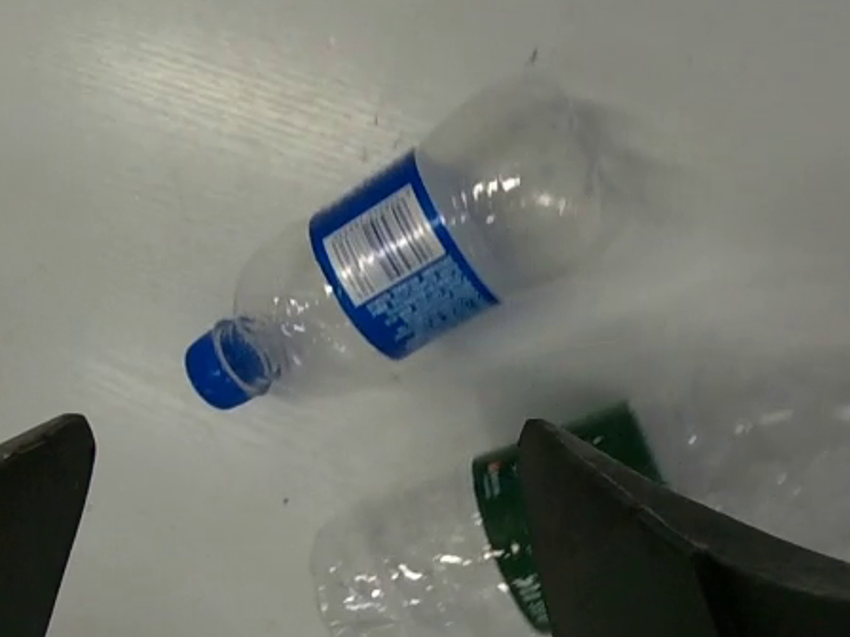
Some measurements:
the on-screen vertical direction for getting the green-labelled bottle at column 505, row 526 to the blue-capped bottle at column 389, row 281 is up
Horizontally, the green-labelled bottle at column 505, row 526 falls on this side of the gripper in the photo: right
The blue-capped bottle at column 389, row 281 is, relative to the gripper in this image, on the right.
